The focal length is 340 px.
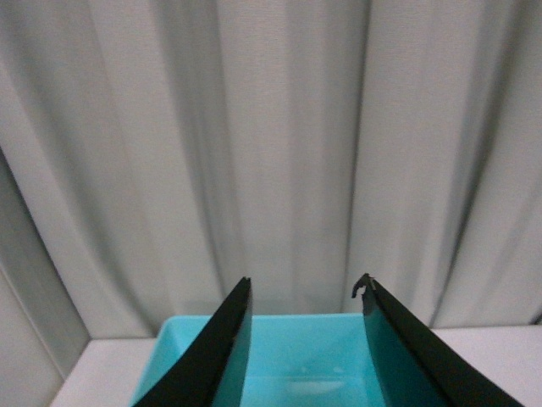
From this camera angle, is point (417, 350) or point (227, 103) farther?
point (227, 103)

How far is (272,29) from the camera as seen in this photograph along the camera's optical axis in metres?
0.278

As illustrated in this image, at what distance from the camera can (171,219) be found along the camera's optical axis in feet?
1.173

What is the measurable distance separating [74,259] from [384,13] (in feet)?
1.339

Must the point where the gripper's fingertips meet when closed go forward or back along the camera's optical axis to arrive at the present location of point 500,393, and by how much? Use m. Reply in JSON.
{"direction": "back", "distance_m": 0.041}

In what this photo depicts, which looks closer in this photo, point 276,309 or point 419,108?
point 419,108

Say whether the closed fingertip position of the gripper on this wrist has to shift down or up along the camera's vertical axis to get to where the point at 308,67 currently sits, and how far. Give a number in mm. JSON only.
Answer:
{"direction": "up", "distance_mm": 145}

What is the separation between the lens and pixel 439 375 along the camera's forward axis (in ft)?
0.211

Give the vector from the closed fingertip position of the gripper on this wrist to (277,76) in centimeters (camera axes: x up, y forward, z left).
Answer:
(13.6, 19.3, 0.3)

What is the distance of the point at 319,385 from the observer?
0.401 meters

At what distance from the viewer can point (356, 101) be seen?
31.7cm

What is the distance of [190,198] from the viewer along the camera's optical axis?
0.343m

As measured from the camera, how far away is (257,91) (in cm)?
30.0

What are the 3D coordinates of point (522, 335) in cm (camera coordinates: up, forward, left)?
(-17.0, 45.0, -33.9)

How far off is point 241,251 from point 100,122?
201 mm

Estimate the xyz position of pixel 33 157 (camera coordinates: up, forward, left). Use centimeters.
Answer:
(5.0, 32.5, 23.0)

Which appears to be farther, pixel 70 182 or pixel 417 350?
pixel 70 182

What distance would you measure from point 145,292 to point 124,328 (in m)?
0.076

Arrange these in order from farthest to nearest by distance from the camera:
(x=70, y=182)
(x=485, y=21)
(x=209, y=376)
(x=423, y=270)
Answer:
(x=423, y=270) → (x=70, y=182) → (x=485, y=21) → (x=209, y=376)

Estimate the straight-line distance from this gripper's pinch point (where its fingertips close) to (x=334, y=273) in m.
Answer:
0.333

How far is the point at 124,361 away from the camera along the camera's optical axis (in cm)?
45.2

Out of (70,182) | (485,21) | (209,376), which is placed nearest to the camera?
(209,376)

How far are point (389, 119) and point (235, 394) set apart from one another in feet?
0.930

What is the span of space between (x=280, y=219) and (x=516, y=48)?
26.5 centimetres

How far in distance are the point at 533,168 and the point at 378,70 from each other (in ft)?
0.592

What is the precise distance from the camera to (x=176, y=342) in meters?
0.386

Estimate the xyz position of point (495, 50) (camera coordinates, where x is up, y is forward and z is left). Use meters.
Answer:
(0.139, 0.295, -0.198)
